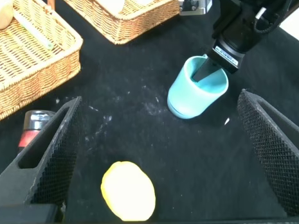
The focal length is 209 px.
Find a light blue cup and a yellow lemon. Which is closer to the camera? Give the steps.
Light blue cup: at (196, 89), depth: about 31.6 cm
Yellow lemon: at (128, 190), depth: about 25.2 cm
Compare the depths: 25.2 < 31.6
Closer to the camera: yellow lemon
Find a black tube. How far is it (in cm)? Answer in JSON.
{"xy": [33, 121], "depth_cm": 26.8}
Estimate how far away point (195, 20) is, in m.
0.57
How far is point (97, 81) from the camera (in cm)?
38.5
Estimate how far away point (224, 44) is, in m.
0.30
